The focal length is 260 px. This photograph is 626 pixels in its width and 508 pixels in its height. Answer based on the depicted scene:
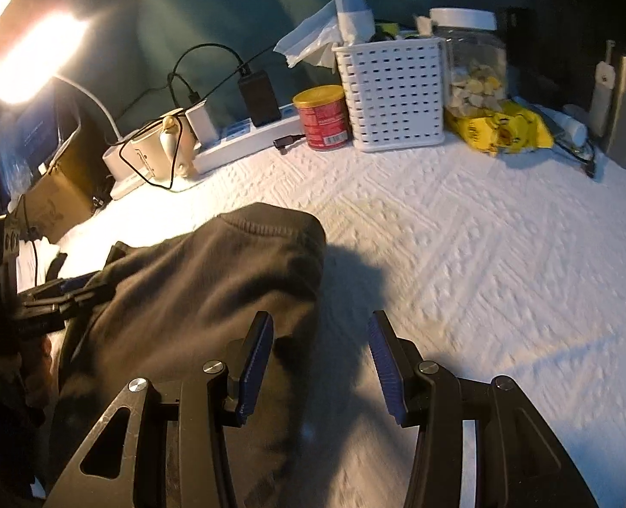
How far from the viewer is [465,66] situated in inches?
6.54

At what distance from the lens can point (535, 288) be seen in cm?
12.4

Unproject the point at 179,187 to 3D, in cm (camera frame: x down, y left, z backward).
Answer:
(-8.8, 18.0, -31.5)

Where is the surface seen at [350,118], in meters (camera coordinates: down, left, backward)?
(-0.146, -0.039, -0.258)

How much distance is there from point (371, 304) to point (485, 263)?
82 millimetres

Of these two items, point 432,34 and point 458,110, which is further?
point 458,110

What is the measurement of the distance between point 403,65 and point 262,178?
0.183m

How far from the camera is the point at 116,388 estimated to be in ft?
0.450

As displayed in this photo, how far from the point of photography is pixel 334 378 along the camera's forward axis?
0.134 m

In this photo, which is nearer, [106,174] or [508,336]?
[508,336]

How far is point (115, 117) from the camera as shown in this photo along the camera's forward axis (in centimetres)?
32.3

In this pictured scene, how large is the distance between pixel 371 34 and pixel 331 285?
0.244m

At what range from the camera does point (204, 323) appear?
0.154m

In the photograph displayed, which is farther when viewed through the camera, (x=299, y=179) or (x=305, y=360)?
(x=299, y=179)

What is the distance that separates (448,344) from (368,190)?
14.2 cm

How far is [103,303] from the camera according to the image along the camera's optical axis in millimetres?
178

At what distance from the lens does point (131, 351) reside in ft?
0.500

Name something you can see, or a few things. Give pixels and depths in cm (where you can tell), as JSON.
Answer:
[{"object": "black adapter", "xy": [259, 96], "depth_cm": 27.6}, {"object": "teal wall", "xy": [203, 15]}]
